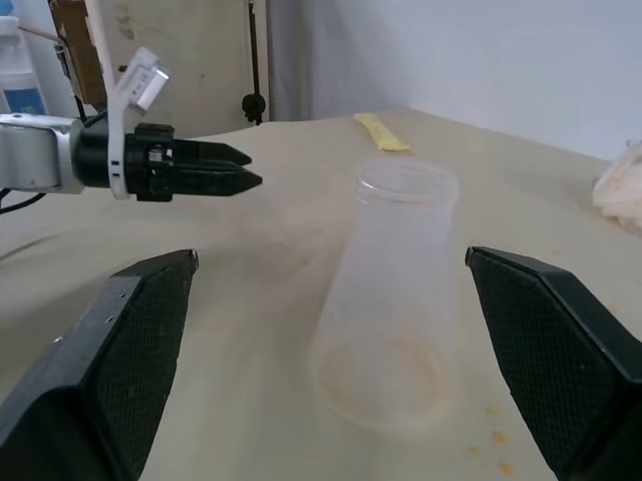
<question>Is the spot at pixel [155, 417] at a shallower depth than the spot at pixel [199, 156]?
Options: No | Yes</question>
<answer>Yes</answer>
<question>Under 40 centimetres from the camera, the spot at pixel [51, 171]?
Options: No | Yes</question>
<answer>Yes</answer>
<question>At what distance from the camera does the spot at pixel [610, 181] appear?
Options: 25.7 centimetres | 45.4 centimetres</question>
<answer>45.4 centimetres</answer>
